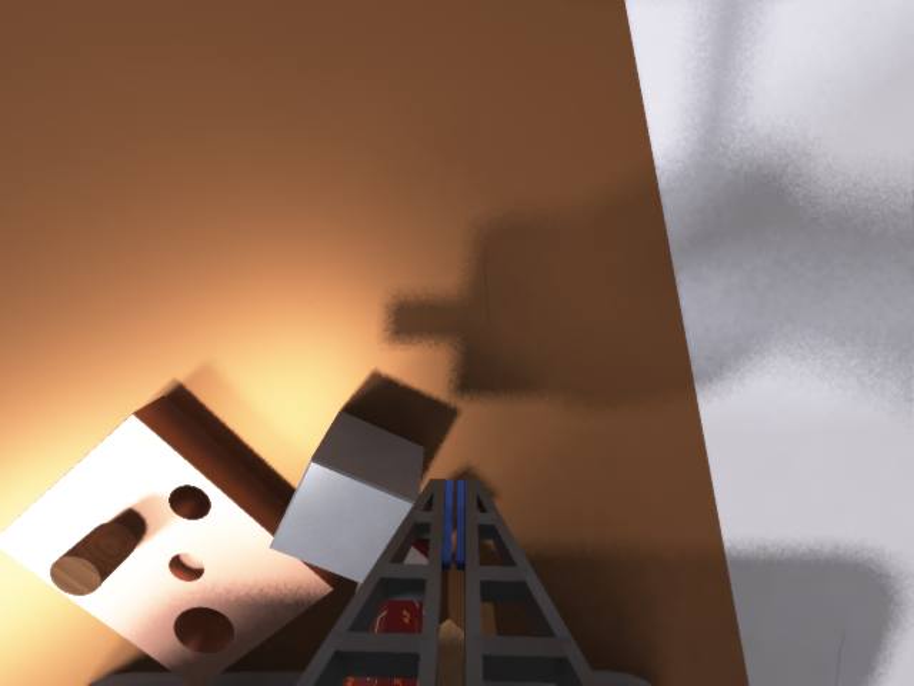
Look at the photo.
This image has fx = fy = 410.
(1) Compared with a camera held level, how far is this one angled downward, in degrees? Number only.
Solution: 75
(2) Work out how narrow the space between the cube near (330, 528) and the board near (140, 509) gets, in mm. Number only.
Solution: 14
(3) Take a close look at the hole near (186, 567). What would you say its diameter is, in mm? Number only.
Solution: 15
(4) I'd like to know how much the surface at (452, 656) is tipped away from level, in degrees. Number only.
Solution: 0
